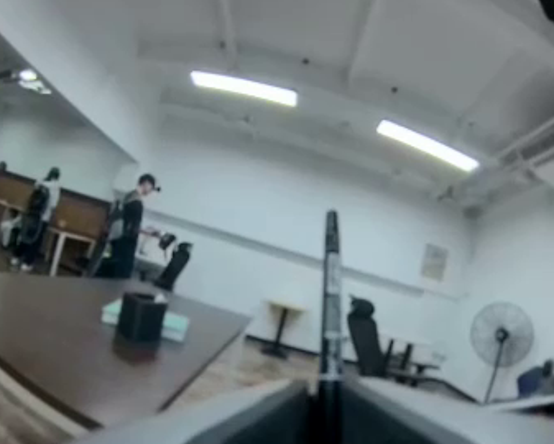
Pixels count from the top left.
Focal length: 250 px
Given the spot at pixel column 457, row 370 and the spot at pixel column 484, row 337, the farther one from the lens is the spot at pixel column 457, row 370.
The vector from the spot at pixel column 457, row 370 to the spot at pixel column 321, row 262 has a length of 2.69 m.
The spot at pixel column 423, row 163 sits 3.37 m from the camera.
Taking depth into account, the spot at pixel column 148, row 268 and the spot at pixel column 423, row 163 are 4.44 m apart.
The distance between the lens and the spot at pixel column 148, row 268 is 3.58 m.
